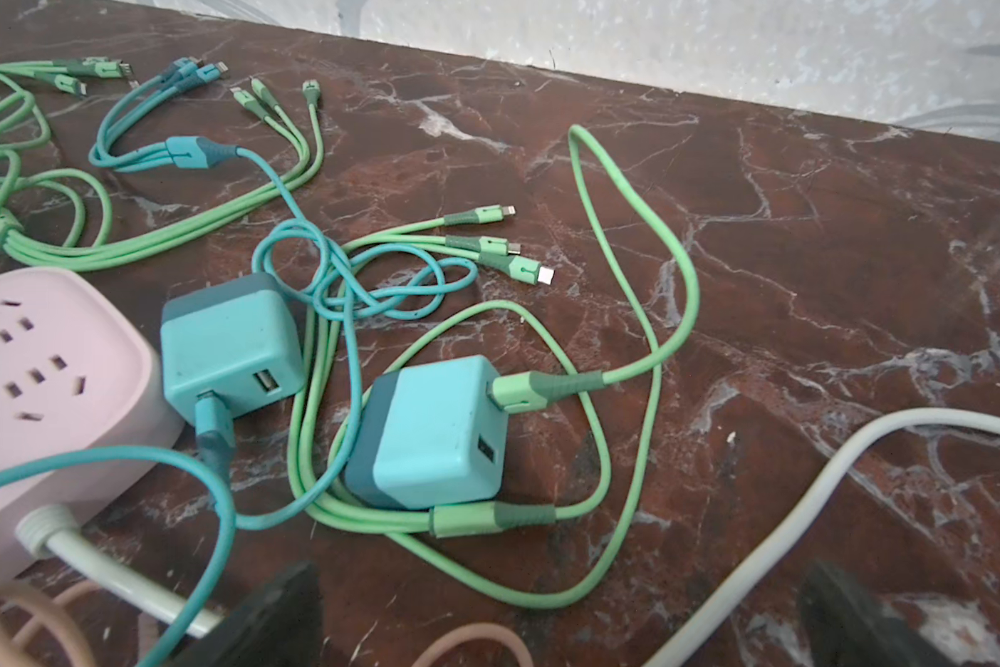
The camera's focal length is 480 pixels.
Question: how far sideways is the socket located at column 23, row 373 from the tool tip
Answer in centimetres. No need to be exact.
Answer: left: 17

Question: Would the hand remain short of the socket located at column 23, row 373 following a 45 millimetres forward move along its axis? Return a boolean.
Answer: true

